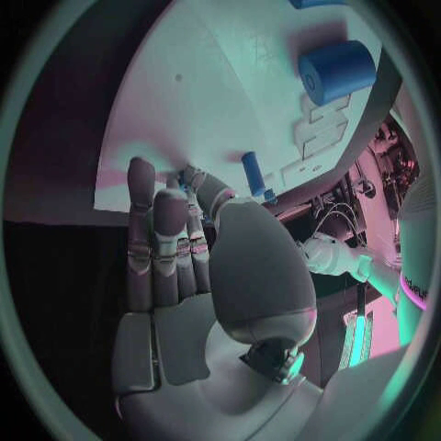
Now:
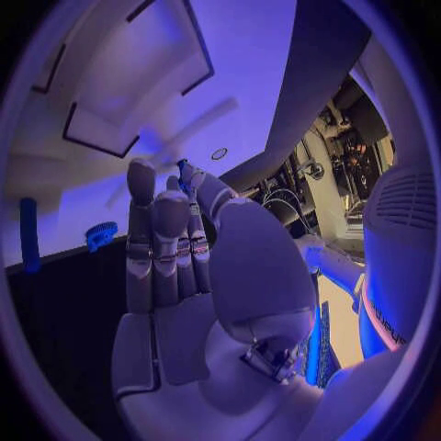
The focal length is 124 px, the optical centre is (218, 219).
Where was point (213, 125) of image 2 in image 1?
[321, 153]
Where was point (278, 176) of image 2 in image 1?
[335, 192]
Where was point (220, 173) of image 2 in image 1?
[305, 182]
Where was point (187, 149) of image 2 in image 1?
[307, 163]
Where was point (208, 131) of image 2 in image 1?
[318, 156]
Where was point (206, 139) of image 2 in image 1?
[315, 159]
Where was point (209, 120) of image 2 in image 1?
[322, 151]
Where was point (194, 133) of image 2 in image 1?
[314, 156]
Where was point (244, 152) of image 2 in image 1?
[324, 169]
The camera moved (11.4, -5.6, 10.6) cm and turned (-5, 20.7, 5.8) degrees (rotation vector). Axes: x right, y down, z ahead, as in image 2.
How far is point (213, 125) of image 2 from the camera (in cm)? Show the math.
In image 1: (321, 153)
Lens distortion: too large to triangulate
Depth by eye: about 10.7 cm
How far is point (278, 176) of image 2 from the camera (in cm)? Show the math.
In image 1: (335, 192)
Lens distortion: too large to triangulate
Depth by eye: about 60.6 cm
